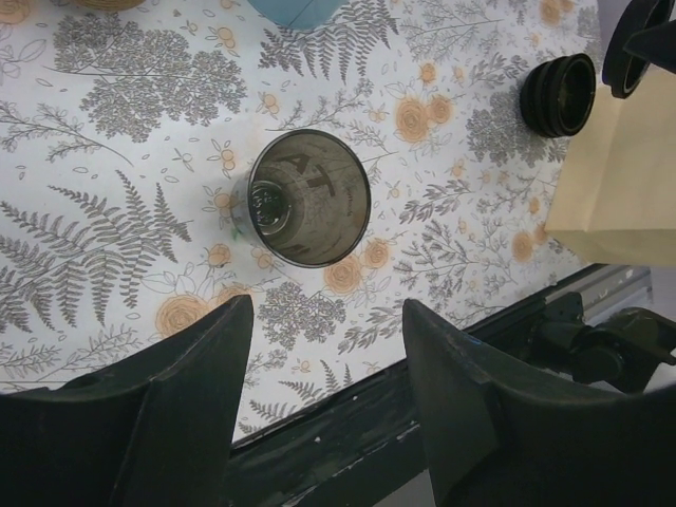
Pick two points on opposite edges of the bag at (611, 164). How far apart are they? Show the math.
Physical size ≈ 21.5 cm
Edges: (611, 94), (611, 263)
Size in pixels = 263 - 94 = 169 px
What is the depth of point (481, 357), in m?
0.09
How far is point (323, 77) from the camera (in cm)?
37.1
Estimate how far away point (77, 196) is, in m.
0.28
